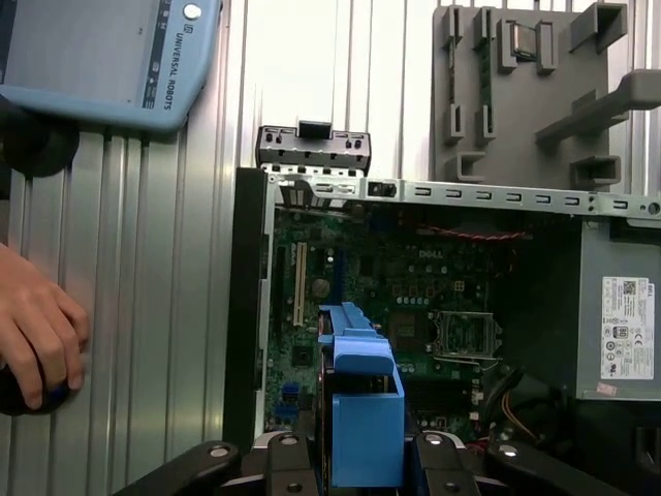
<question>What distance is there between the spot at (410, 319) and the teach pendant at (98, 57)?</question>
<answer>42.3 centimeters</answer>
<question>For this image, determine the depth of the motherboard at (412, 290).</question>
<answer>43.8 centimeters</answer>
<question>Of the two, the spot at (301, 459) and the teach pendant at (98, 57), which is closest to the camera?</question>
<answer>the spot at (301, 459)</answer>
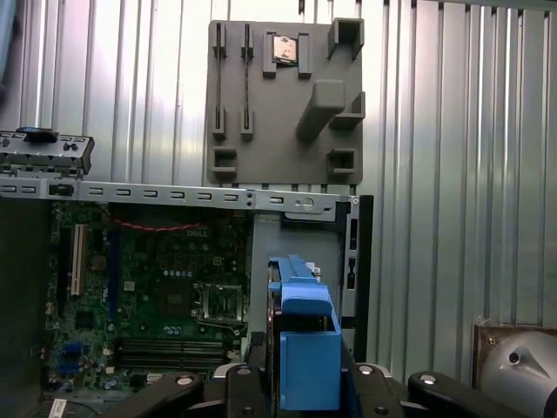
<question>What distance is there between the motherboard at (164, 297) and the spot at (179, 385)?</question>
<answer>35.7 centimeters</answer>
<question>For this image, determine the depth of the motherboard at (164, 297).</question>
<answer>43.2 centimeters</answer>
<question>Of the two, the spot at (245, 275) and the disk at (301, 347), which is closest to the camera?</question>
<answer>the disk at (301, 347)</answer>
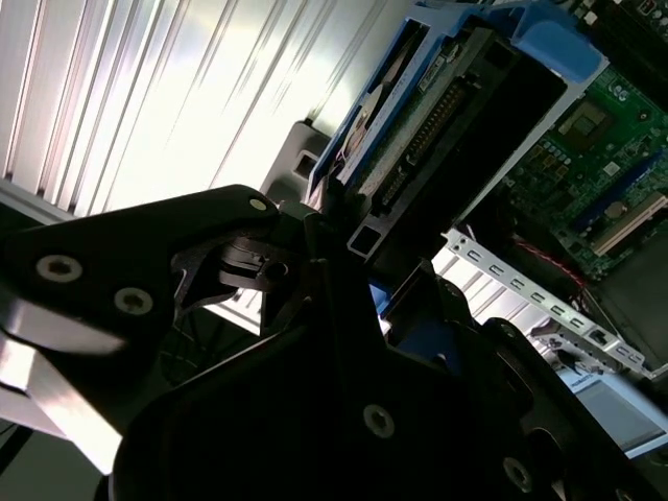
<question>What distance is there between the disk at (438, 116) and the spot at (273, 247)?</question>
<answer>6.1 centimeters</answer>
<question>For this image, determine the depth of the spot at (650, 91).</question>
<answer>38.2 centimeters</answer>
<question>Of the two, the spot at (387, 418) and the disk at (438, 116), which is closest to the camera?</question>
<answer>the spot at (387, 418)</answer>
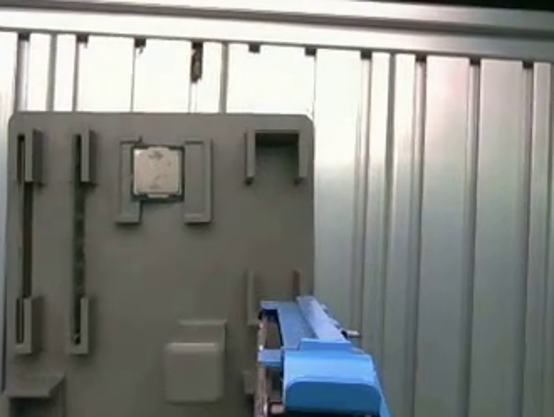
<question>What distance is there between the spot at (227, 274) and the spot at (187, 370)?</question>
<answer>7.0 centimeters</answer>
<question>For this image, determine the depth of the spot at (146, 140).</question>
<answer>45.0 centimeters</answer>
